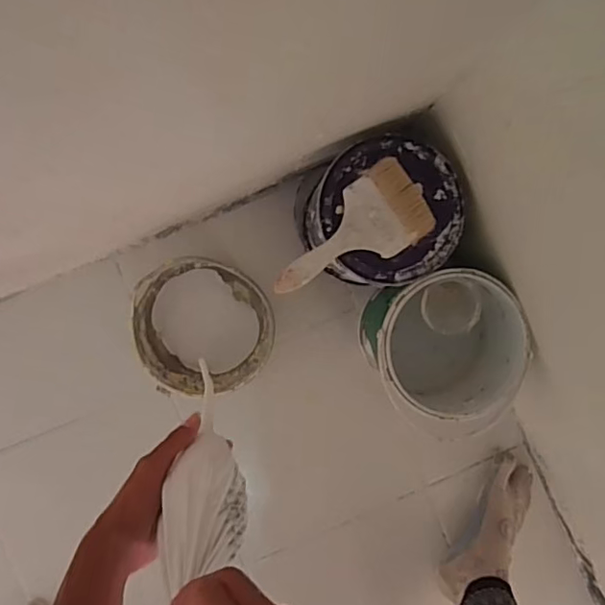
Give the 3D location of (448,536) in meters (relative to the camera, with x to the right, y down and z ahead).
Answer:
(0.227, 0.363, 0.854)

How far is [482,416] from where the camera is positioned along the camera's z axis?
2.188 feet

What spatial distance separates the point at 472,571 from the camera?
2.611 ft

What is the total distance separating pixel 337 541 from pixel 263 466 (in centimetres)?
16.6

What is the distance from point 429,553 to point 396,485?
11.6cm

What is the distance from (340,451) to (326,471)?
0.038 metres

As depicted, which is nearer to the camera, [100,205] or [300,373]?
[100,205]

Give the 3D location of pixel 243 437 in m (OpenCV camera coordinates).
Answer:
(-0.088, 0.202, 0.833)

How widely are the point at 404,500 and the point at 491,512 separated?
12.9 centimetres

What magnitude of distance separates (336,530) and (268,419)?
0.206 m

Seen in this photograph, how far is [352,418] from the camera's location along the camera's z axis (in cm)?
85.9

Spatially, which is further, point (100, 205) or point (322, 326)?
point (322, 326)

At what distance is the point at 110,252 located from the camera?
0.787m

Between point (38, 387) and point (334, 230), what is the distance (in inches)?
19.73

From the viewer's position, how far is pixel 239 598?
1.018 feet

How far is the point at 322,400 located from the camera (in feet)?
2.806

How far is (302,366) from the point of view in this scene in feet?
2.770

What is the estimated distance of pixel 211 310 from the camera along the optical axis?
877mm

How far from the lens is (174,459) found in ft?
1.663

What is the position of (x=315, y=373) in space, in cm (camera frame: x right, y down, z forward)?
(2.0, 10.8, 84.9)
